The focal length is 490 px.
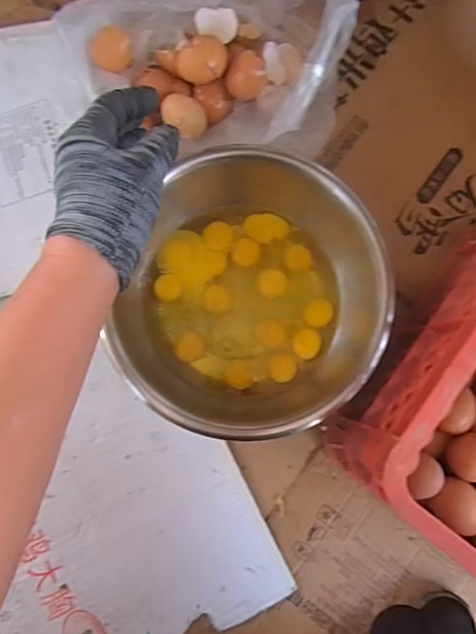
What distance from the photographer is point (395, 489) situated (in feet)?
1.043

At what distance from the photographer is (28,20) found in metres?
0.551

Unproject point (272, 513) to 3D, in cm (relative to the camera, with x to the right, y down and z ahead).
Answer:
(3.5, 20.2, 49.9)

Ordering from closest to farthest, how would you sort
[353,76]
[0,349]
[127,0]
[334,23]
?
[0,349] < [334,23] < [127,0] < [353,76]

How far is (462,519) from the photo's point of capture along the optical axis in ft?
1.398

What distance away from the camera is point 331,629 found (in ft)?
1.602

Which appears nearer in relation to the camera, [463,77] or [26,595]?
[26,595]

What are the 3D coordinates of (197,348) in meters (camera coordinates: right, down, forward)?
(-0.041, 0.032, 0.498)

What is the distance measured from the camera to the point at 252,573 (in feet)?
1.608

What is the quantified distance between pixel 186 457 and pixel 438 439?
0.799 ft

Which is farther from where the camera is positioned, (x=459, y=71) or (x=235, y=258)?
(x=459, y=71)

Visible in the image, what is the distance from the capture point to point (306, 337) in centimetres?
49.5

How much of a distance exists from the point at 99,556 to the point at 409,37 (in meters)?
0.662

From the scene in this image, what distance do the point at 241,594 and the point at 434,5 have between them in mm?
681

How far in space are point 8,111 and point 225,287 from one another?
0.303 m

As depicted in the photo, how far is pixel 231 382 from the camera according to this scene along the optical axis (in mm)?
494

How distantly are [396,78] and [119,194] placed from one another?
0.422 m

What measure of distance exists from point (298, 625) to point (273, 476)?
0.481ft

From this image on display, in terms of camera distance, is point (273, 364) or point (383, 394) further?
point (273, 364)

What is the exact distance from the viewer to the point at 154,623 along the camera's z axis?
0.481m

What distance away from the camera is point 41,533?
488mm

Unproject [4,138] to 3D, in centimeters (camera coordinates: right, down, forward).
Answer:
(-25.1, -19.2, 52.3)

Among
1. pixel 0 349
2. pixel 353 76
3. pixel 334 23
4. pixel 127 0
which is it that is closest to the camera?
pixel 0 349
